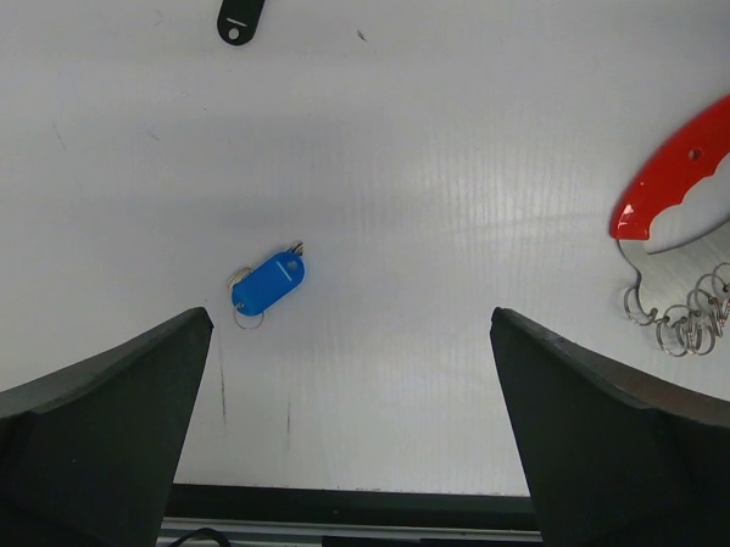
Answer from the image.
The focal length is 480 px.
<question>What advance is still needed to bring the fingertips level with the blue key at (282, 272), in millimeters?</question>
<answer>89 mm</answer>
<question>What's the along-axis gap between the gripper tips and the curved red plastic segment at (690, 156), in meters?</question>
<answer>0.128 m</answer>
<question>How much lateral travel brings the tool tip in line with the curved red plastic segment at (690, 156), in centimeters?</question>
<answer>18.6 cm to the right</answer>
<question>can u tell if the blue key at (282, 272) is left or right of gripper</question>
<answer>left</answer>
